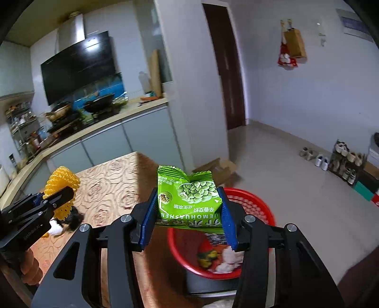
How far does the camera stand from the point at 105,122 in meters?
0.933

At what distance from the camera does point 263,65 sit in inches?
57.44

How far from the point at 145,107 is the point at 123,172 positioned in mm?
703

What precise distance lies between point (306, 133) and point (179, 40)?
1.679 metres

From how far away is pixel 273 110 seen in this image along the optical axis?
169.7cm

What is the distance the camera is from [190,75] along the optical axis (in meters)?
0.791

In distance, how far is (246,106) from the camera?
213.5cm

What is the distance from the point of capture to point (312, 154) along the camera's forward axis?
118.0 cm

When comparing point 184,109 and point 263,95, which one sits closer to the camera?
point 184,109

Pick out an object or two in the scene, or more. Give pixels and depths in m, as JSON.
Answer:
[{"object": "red basket", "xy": [258, 201], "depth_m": 0.271}, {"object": "green snack packet", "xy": [189, 197], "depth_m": 0.102}]

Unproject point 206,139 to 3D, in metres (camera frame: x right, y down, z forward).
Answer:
(0.132, -0.114, 1.034)

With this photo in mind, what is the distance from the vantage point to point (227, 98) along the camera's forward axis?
76.89 inches

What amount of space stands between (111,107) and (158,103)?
0.479 metres

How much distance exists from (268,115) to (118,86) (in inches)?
77.64

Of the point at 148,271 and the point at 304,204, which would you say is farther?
the point at 304,204

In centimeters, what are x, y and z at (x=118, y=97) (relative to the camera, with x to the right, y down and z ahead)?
(-74.2, -62.9, 135.1)

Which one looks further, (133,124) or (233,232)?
(133,124)

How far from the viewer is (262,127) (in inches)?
78.72
